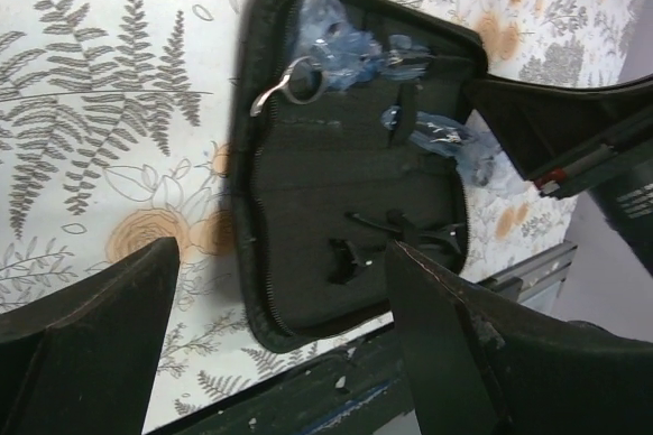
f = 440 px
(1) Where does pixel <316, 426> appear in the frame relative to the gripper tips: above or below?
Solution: below
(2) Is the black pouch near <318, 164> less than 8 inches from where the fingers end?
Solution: yep
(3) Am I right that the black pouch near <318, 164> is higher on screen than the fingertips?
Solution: yep
